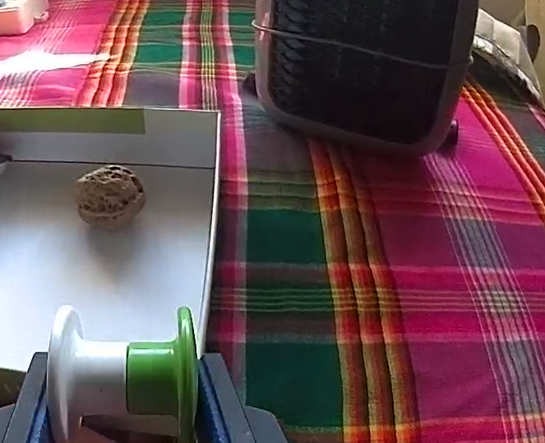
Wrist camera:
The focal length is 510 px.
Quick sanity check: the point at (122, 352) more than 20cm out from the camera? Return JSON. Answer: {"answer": false}
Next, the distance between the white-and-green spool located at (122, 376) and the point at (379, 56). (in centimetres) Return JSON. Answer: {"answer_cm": 20.4}
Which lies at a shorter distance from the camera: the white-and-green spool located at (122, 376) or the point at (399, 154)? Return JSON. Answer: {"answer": "white-and-green spool located at (122, 376)"}
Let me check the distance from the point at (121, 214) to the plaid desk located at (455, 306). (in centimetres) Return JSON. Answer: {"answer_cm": 15.4}
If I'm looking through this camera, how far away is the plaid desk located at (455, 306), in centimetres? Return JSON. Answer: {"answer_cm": 21.6}
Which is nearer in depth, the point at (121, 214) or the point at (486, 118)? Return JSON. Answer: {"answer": "point at (121, 214)"}
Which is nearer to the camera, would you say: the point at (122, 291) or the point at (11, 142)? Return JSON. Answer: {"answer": "point at (122, 291)"}
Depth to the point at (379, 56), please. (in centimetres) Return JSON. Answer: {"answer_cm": 24.3}
